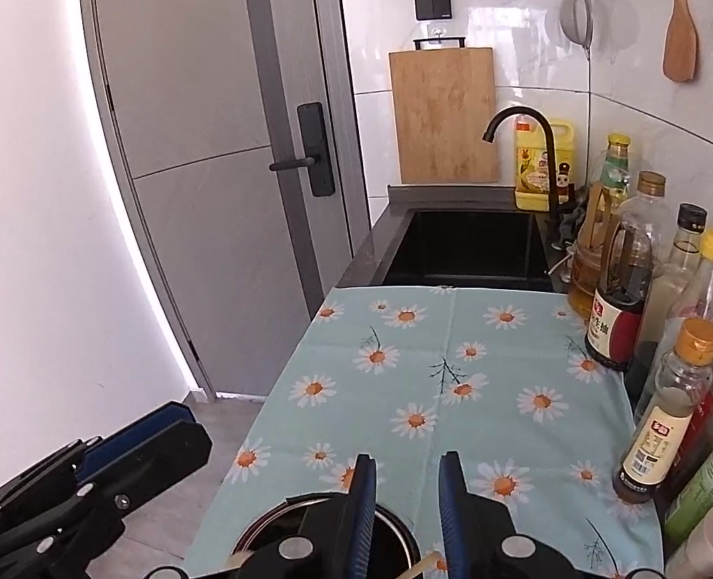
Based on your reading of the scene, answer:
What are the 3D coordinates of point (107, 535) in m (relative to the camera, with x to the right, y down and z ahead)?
(-0.084, 0.074, 0.104)

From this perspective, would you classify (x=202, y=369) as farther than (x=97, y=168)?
Yes

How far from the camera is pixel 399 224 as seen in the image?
1.03m

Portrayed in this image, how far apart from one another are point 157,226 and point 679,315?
62.48 inches

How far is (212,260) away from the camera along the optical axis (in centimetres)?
150.5

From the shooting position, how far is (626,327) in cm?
45.2

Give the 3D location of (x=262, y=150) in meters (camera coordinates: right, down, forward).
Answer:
(-0.291, -0.432, 1.246)

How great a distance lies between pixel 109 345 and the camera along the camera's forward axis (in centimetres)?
145.2

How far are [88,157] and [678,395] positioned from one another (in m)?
1.73

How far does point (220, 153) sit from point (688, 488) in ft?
4.58

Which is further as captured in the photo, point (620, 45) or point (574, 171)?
point (574, 171)

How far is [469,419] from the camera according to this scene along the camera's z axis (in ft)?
1.53

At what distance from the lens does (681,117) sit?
16.00 inches

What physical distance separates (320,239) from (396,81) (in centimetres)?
55.3

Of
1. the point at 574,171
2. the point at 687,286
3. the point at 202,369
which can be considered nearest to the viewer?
the point at 687,286

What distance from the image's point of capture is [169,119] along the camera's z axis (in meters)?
1.26

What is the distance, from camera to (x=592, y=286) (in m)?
0.56

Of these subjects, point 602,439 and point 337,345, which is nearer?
point 602,439

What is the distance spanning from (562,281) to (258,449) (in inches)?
22.57

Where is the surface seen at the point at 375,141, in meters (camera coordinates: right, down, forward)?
(0.044, -0.410, 1.135)

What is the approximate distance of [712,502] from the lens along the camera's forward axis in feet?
0.74

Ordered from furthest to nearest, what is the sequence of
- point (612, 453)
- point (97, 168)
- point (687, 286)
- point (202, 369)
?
point (202, 369), point (97, 168), point (612, 453), point (687, 286)

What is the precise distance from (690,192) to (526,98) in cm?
65.7
